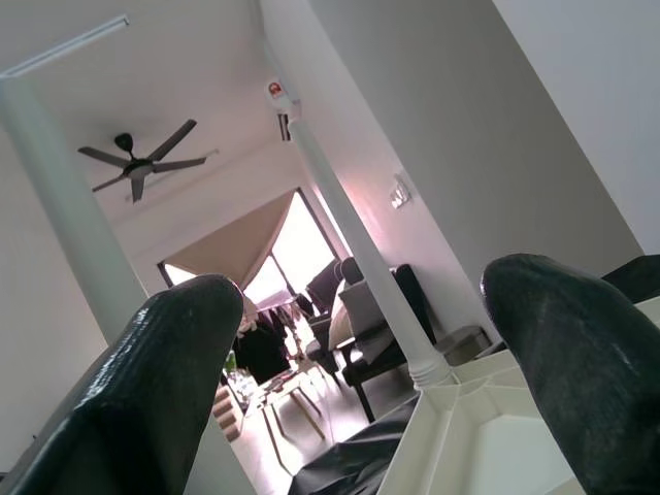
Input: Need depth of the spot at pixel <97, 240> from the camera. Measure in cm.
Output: 27.6 centimetres
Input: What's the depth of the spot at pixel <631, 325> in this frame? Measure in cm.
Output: 6.4 centimetres
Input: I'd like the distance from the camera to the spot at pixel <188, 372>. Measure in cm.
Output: 7.3 centimetres
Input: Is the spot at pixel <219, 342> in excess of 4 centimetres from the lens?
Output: Yes
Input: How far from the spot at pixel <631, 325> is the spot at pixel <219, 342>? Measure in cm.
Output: 7.4 centimetres
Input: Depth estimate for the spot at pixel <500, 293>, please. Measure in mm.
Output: 93 millimetres
